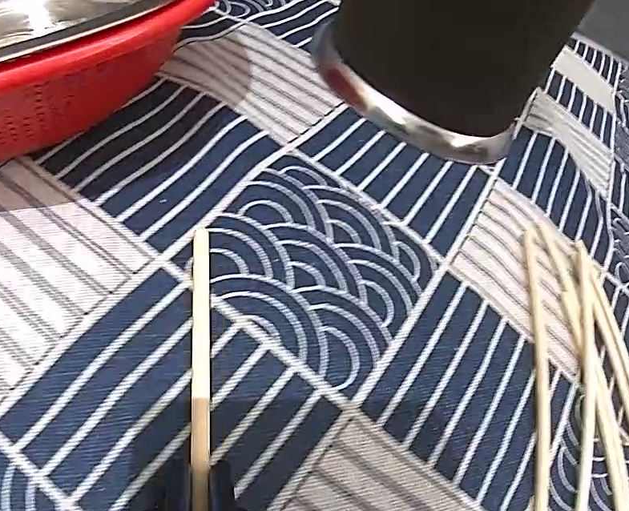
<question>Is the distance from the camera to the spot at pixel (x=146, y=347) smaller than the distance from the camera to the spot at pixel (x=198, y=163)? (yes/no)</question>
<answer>yes</answer>
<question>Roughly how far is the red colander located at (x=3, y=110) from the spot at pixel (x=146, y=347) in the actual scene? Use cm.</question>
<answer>8.3</answer>
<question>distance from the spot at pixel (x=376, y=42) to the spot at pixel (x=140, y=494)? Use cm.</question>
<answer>20.1</answer>
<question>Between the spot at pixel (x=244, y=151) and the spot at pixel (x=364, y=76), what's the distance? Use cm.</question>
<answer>7.8</answer>
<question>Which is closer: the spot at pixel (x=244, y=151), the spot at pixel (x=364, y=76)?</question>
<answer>spot at pixel (x=244, y=151)</answer>
